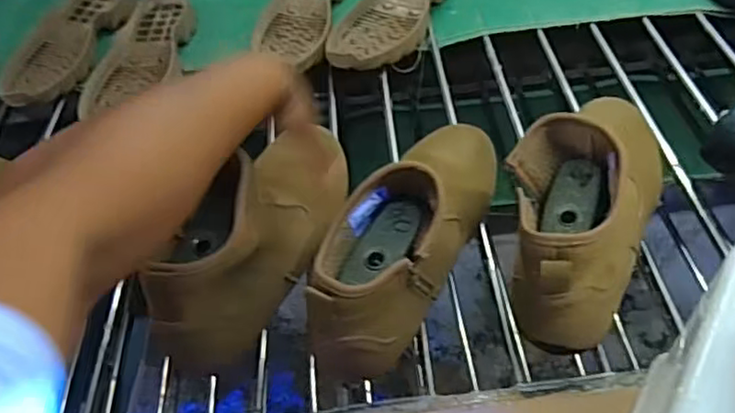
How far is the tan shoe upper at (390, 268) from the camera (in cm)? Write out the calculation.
Edges: (463, 123), (322, 371)
True span ≈ 23.1 cm
Apparent span = √((463 − 322)² + (371 − 123)²) = 285 px
Focal length ≈ 630 px
Distance from the camera = focal length × true span ÷ apparent span = 630 × 23.1 ÷ 285 = 51.1 cm
